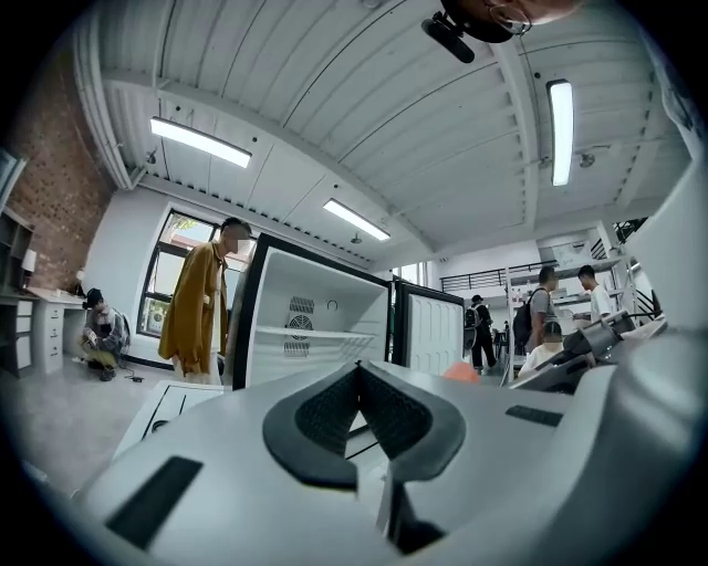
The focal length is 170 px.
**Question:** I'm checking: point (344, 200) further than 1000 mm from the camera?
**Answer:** Yep

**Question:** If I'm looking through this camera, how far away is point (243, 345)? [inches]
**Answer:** About 9.6 in

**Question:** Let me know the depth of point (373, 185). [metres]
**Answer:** About 2.044 m

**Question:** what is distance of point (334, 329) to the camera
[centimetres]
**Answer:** About 62.0 cm

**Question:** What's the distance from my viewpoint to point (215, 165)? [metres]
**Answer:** About 1.574 m

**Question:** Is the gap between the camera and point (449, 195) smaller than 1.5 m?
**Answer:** Nope

